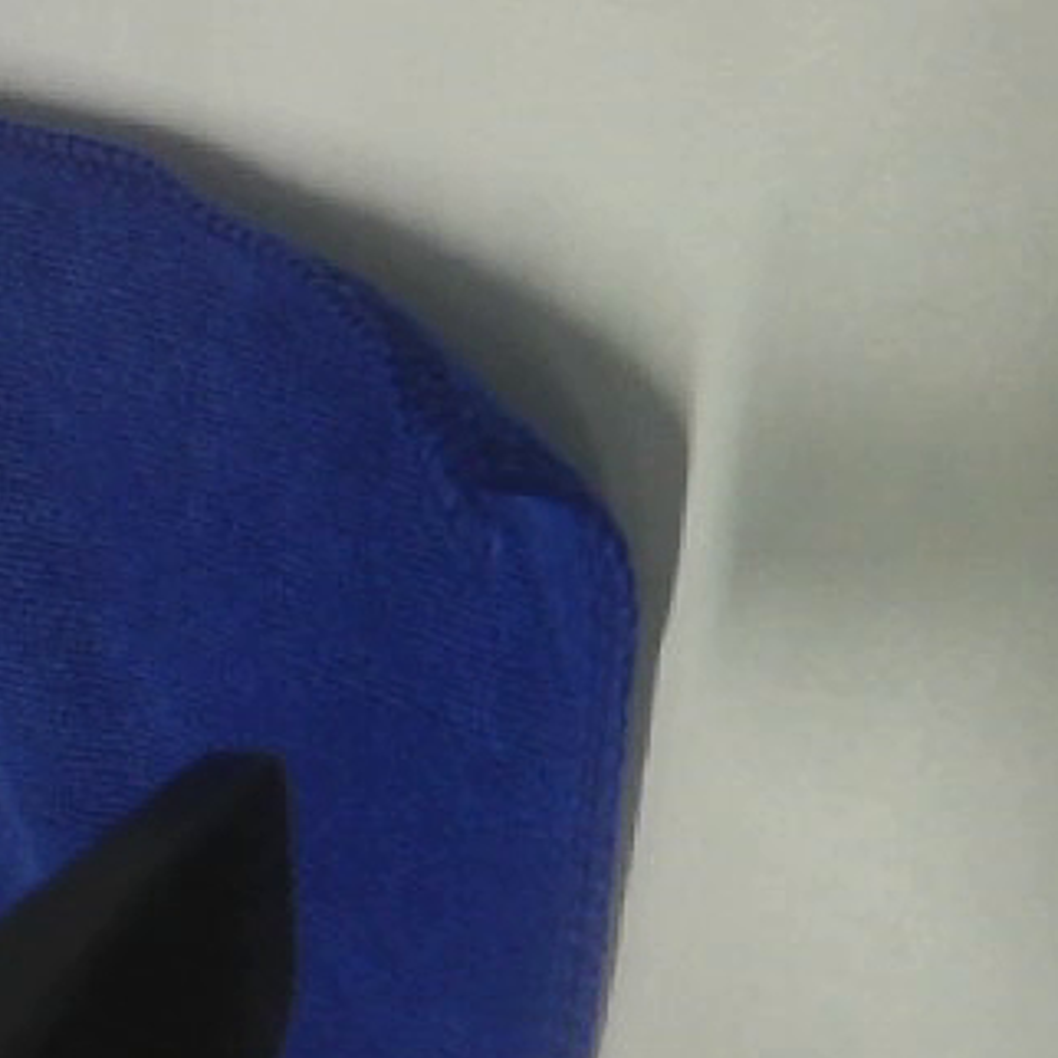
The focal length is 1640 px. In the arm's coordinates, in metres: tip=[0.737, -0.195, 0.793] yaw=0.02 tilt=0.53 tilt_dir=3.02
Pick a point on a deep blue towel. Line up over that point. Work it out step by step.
Deep blue towel: pixel (60, 494)
Where the gripper would land: (934, 645)
Gap right in the picture ≈ -0.109 m
Gap up in the picture ≈ 0.000 m
Picture right, in the arm's axes = (cos(yaw), sin(yaw)) = (cos(0.02), sin(0.02)) = (1.000, 0.020)
Picture up, in the arm's axes = (-sin(yaw), cos(yaw)) = (-0.020, 1.000)
Move = gap right × picture right + gap up × picture up = -0.109 × (1.000, 0.020) + 0.000 × (-0.020, 1.000) = (-0.109, -0.002) m
Goal = tip + move = (0.737, -0.195) + (-0.109, -0.002) = (0.628, -0.197) m
Length of the move = √((-0.109)² + (-0.002)²) = 0.109 m
Lined up already (within 0.02 m)? 0.109 ≥ 0.02, so no
